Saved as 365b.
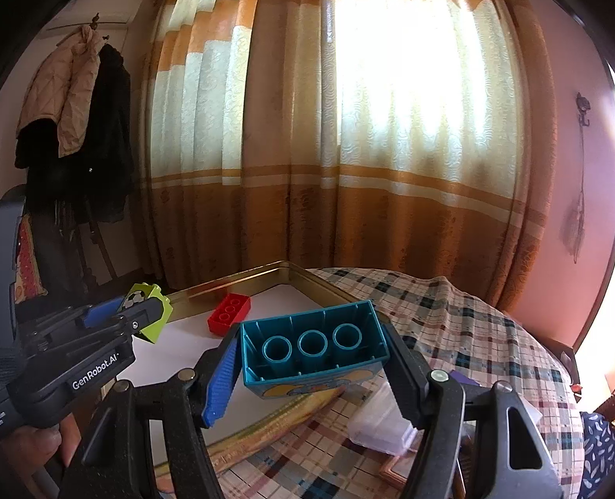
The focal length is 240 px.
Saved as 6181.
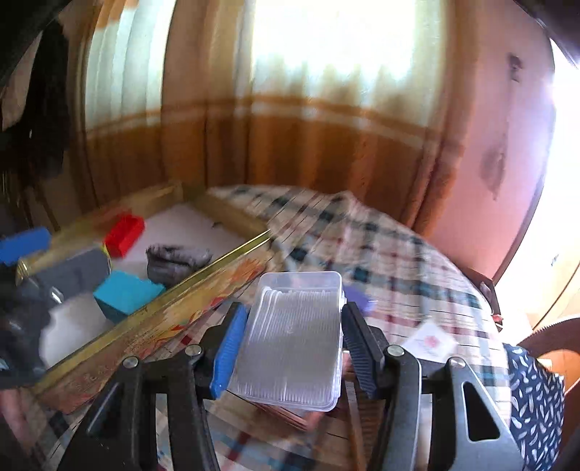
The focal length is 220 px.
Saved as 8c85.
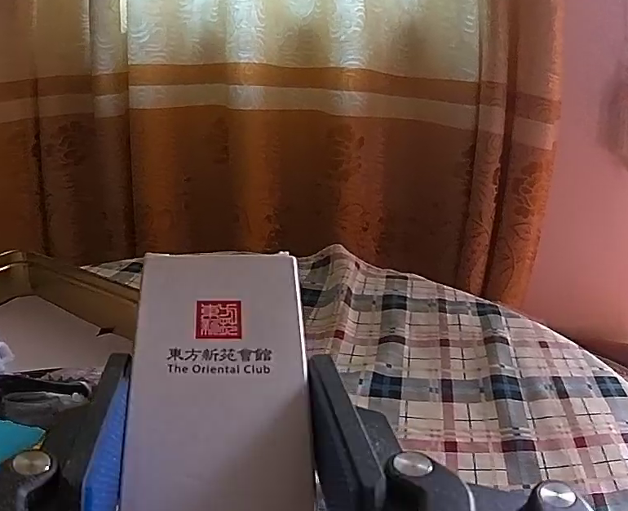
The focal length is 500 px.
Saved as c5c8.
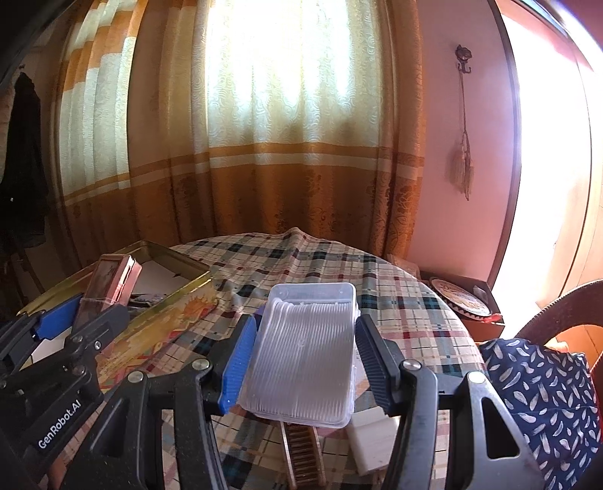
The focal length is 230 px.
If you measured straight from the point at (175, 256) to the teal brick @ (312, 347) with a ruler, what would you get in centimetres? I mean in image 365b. approx 139.6 centimetres
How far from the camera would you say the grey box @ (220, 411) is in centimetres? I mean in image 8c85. 10.3 centimetres.
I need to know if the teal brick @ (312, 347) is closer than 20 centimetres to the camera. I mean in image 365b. Yes.
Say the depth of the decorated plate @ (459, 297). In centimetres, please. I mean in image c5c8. Its depth is about 61.7 centimetres.
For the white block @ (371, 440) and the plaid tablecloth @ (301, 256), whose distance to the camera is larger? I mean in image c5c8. Looks like the plaid tablecloth.
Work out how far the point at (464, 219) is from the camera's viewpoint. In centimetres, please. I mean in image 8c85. Looks like 68.3 centimetres.
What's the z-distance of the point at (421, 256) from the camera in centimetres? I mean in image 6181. It's roughly 28.1 centimetres from the lens.
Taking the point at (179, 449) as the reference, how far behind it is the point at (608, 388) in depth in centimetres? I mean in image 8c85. The point at (608, 388) is 19.8 centimetres farther back.
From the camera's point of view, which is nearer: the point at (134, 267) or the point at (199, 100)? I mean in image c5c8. the point at (134, 267)
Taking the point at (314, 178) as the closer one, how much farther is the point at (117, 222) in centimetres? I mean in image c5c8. About 18.3 centimetres.
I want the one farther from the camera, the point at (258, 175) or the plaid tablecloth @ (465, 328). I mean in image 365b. The point at (258, 175).
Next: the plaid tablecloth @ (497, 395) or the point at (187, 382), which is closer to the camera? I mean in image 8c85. The point at (187, 382) is closer to the camera.
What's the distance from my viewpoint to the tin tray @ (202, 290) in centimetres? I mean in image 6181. I'd estimate 17.1 centimetres.
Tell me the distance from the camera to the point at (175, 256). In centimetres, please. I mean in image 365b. Maybe 126.0 centimetres.
